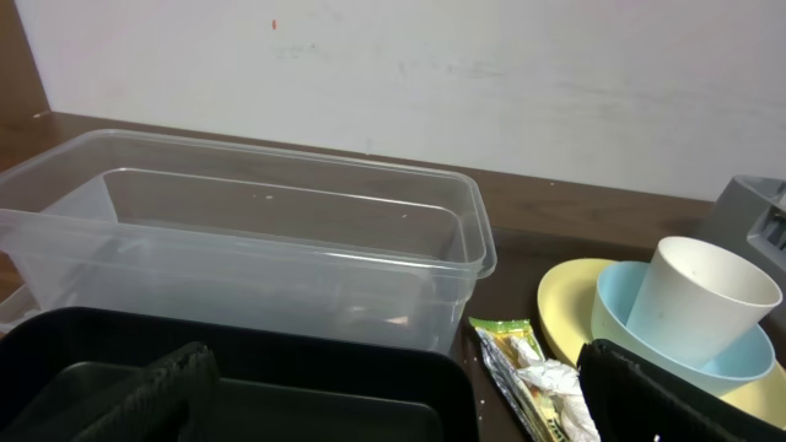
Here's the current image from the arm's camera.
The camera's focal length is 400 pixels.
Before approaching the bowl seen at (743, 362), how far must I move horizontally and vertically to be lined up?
right by 24.4 cm; down by 13.9 cm
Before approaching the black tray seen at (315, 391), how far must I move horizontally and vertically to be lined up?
left by 5.3 cm; down by 14.3 cm
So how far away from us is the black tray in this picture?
approx. 26.1 cm
